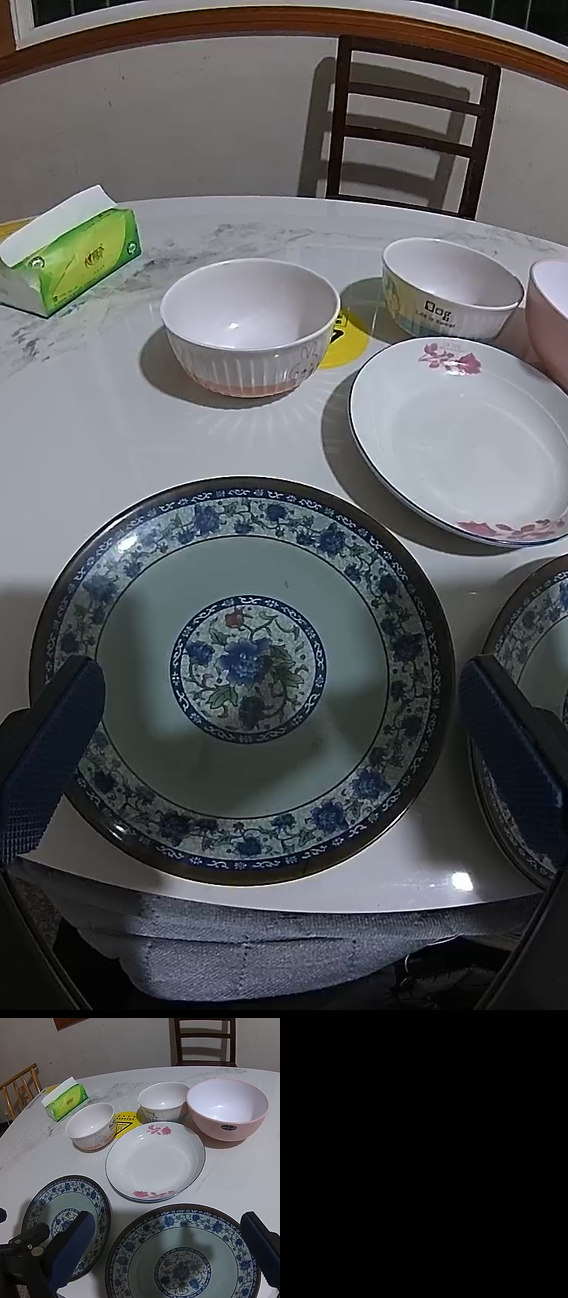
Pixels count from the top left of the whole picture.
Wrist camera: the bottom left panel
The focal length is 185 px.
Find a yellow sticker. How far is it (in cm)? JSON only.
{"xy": [127, 1125], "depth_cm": 42.0}
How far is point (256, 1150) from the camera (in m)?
0.321
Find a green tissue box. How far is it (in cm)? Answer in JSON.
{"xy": [65, 1101], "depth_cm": 48.1}
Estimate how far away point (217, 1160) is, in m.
0.320
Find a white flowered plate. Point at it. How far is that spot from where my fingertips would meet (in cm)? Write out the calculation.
Where the fingertips would meet: pixel (168, 1209), depth ~ 12.9 cm
White flowered plate: pixel (155, 1161), depth ~ 33.8 cm
Ahead = object depth - fingertip depth = 33.8 - 12.9 = 20.9 cm
Right of the fingertips ~ -2.2 cm
Down from the fingertips ~ -3.1 cm
Total distance = sqrt(ahead**2 + right**2 + down**2) = sqrt(20.9**2 + (-2.2)**2 + (-3.1)**2) = 21.2 cm
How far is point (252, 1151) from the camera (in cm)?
32.1
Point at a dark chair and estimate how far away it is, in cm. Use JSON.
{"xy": [205, 1032], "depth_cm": 92.9}
